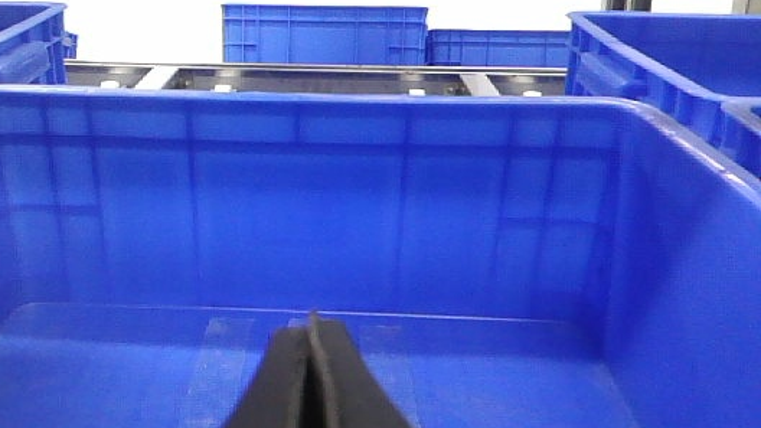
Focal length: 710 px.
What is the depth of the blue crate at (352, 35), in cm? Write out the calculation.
Physical size ≈ 42.4 cm
Opposite edges: (223, 33), (423, 36)
Apparent size = √((423 - 223)² + (36 - 33)²) = 200 px
Distance from the camera = focal length × physical size / apparent size = 710 × 42.4 / 200 = 150.5 cm
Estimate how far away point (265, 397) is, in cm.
8.9
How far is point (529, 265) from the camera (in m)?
0.485
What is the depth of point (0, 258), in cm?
48.1
